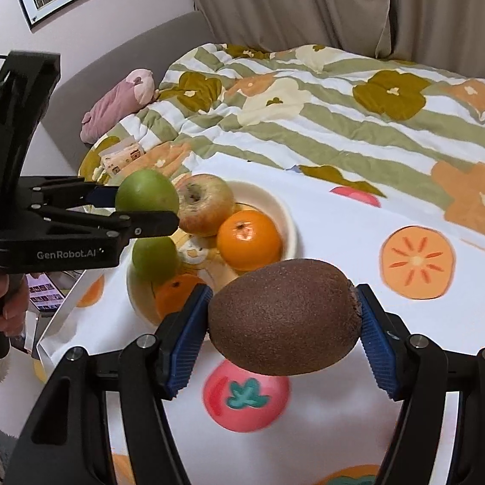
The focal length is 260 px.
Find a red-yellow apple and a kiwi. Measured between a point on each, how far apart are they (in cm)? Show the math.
Red-yellow apple: at (206, 198), depth ≈ 26.5 cm
Kiwi: at (287, 317), depth ≈ 9.1 cm
Offset across the image ≈ 9.8 cm
Depth offset = 26.5 − 9.1 = 17.4 cm
Straight-line distance = √(offset across the image² + depth offset²) = √(9.8² + 17.4²) = 20.0 cm
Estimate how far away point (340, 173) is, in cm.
60.3
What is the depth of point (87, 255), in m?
0.113
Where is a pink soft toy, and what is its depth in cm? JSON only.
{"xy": [135, 92], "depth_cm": 83.7}
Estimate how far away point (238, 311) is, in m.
0.097
